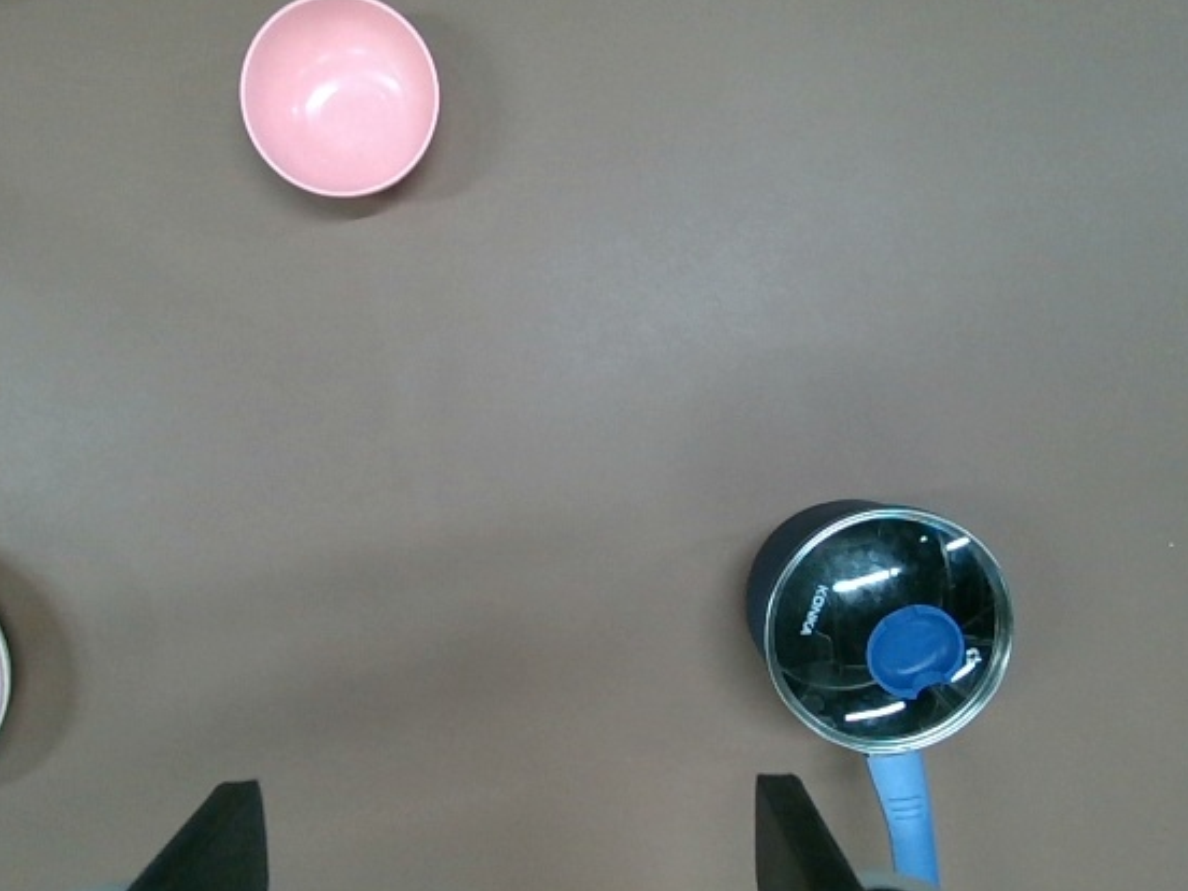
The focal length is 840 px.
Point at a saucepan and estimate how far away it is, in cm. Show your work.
Pixel: (881, 625)
Opposite edges: (756, 641), (975, 712)
Span in the image = √((975 - 756)² + (712 - 641)²) = 230 px
Physical span ≈ 16.1 cm
Depth = focal length × physical span / span in the image = 840 × 16.1 / 230 = 58.8 cm
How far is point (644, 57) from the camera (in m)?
0.614
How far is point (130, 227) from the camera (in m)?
0.631
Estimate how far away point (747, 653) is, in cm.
66.4
